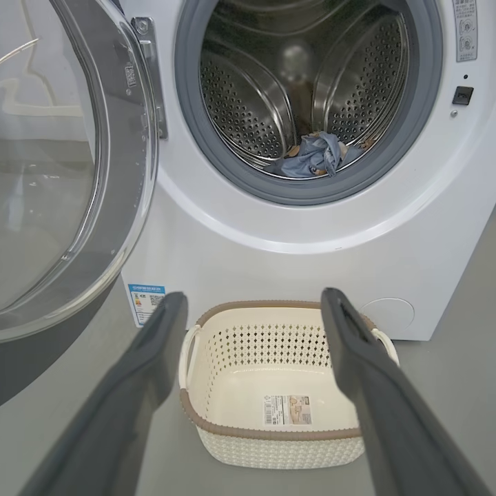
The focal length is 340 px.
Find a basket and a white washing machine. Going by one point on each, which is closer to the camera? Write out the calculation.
Basket: pixel (272, 414), depth: about 52.1 cm
White washing machine: pixel (412, 76), depth: about 38.9 cm
Depths: 38.9 < 52.1
Closer to the camera: white washing machine
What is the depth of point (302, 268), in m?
0.532
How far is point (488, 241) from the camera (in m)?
0.931
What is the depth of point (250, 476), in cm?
45.4
